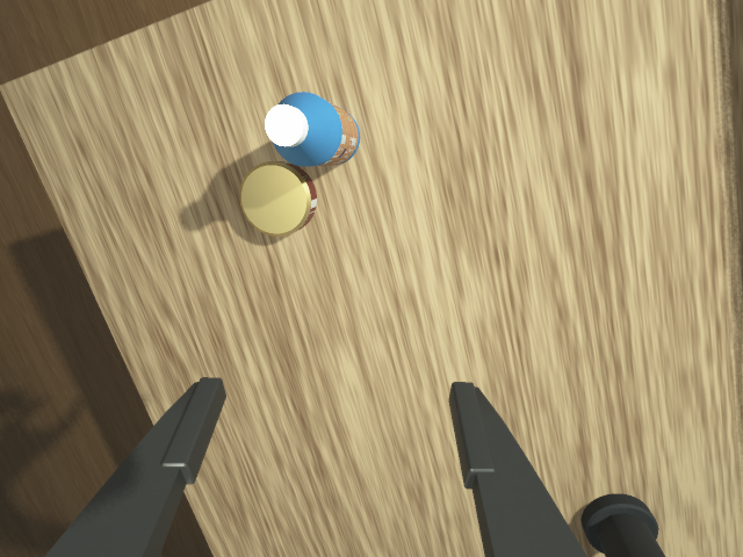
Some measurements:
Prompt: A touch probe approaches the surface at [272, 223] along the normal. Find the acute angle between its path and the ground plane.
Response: 90 degrees

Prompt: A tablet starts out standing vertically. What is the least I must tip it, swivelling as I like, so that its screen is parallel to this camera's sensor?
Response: 72 degrees

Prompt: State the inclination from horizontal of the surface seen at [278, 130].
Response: 0 degrees

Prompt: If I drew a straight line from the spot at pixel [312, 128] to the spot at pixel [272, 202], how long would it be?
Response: 0.156m

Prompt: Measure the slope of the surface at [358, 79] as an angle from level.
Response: 0 degrees

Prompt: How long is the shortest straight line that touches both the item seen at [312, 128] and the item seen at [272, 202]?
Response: 0.020m

